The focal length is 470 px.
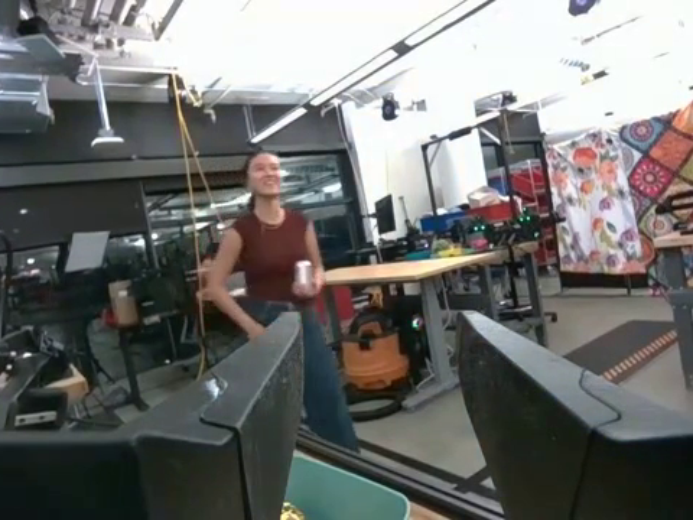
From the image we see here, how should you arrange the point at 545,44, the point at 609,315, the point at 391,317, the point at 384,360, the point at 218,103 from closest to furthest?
the point at 384,360, the point at 391,317, the point at 609,315, the point at 545,44, the point at 218,103

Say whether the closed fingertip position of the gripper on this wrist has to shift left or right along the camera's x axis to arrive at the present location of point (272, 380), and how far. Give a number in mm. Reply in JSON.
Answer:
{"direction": "left", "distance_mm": 22}

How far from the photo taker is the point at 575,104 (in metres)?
4.511

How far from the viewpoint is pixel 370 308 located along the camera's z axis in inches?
138.67

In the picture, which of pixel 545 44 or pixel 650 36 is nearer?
pixel 650 36

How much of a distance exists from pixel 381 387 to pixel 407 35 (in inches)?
118.40

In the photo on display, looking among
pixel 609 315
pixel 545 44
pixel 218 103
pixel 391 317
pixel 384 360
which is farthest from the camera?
pixel 218 103

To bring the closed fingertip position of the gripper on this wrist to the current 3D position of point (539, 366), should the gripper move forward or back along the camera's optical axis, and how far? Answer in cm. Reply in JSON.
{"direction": "back", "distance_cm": 3.2}

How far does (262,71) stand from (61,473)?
16.277ft

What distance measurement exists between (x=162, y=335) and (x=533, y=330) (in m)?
3.018

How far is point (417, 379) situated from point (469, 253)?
0.955m

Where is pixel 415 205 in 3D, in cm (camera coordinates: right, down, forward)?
(75.7, -59.8, 518.7)

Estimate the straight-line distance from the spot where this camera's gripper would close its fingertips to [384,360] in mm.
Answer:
3141

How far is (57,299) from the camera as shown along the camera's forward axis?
12.176 feet

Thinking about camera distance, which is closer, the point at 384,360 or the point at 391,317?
the point at 384,360

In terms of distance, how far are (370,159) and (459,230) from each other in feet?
6.669

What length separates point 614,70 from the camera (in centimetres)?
431.6

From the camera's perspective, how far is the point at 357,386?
321.4 centimetres

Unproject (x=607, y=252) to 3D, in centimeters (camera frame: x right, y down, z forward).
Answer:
(222.2, -6.8, 397.7)

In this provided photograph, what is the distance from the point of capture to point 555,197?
13.892 ft

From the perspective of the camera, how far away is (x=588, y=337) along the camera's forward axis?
3.486m

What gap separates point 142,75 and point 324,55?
5.548 ft

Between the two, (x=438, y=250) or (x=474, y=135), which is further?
(x=474, y=135)

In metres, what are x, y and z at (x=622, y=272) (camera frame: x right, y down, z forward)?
(2.323, 0.103, 3.915)

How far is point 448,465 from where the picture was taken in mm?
2189

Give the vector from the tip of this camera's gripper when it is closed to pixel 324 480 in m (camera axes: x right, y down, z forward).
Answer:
(-0.033, 0.203, 0.362)

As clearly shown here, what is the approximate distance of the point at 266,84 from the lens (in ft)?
15.824
